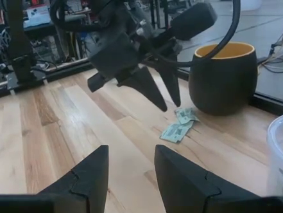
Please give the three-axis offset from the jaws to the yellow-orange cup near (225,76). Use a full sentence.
The fingertips will meet the yellow-orange cup near (225,76) after a gripper-frame move of 15.8 cm right, 0.4 cm up and 21.7 cm forward.
